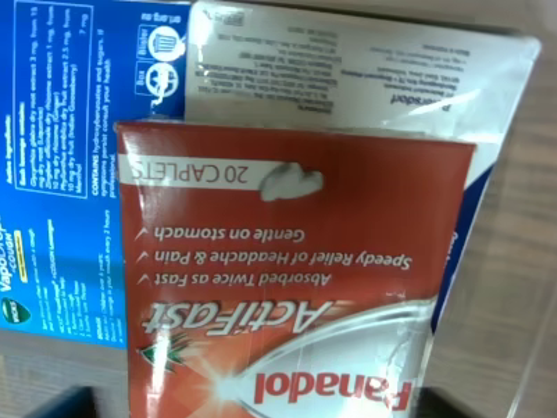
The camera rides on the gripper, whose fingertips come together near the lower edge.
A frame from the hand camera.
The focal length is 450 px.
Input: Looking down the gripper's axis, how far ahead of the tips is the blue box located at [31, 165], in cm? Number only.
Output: 6.3
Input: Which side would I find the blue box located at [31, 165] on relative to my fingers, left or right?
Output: left
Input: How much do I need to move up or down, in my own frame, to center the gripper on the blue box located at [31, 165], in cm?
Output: up 3.7
